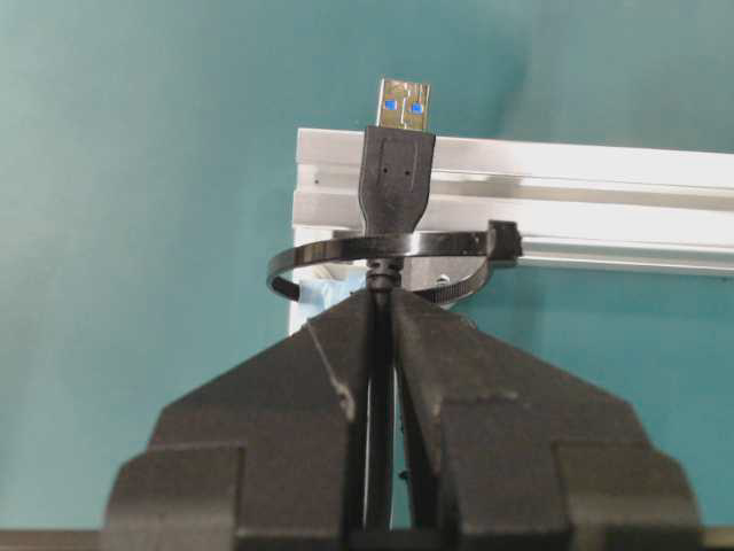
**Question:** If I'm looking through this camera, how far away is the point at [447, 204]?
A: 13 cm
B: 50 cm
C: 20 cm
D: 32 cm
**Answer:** C: 20 cm

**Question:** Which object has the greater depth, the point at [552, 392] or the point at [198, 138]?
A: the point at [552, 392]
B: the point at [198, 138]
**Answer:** B: the point at [198, 138]

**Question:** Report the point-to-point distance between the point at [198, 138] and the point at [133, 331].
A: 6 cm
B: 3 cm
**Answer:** A: 6 cm

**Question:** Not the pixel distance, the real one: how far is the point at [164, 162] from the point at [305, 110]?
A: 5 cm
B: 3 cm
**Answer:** A: 5 cm

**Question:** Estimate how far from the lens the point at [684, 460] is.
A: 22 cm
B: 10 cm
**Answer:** A: 22 cm

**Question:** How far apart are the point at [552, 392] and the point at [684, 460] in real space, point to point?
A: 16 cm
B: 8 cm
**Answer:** A: 16 cm

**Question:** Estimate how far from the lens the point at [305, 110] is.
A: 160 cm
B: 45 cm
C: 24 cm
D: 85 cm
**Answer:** C: 24 cm

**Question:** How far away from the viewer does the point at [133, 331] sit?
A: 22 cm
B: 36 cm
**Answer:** A: 22 cm

